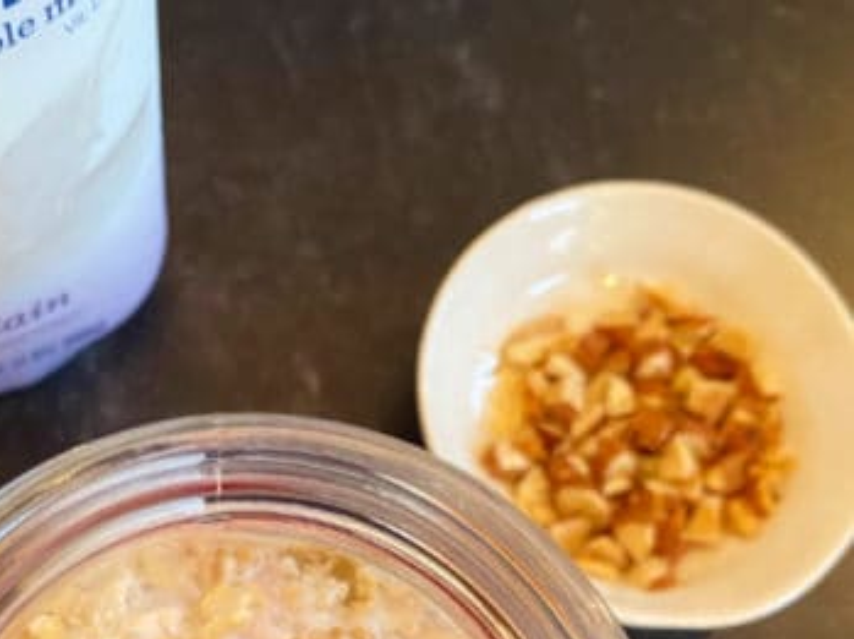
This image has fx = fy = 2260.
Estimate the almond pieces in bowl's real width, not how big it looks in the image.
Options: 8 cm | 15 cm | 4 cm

4 cm

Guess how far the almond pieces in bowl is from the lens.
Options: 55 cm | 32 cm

32 cm

